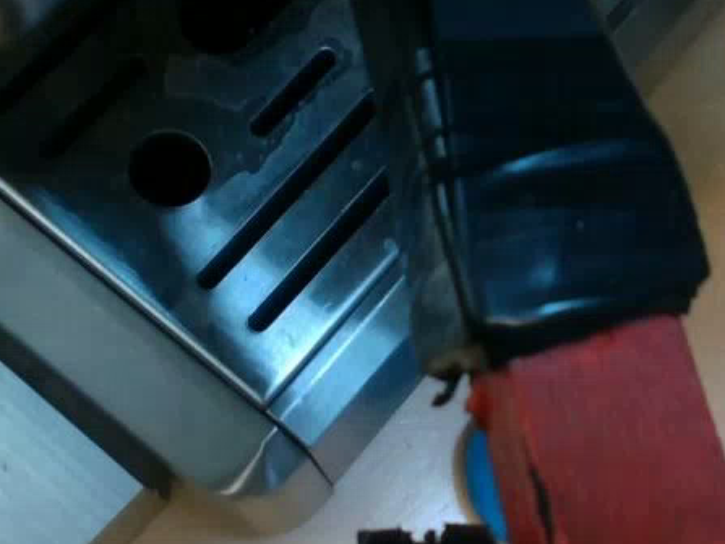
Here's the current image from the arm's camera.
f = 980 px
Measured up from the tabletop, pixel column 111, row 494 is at 5.1 centimetres.
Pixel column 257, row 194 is 5.7 centimetres above the tabletop.
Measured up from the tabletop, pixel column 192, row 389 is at 5.5 centimetres.
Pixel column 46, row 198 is 5.8 centimetres above the tabletop.
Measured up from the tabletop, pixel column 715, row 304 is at 0.0 centimetres.
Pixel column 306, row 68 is 5.7 centimetres above the tabletop.
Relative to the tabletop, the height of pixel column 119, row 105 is 5.8 centimetres.
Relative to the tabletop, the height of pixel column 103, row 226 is 5.8 centimetres.
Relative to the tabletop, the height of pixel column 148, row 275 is 5.8 centimetres.
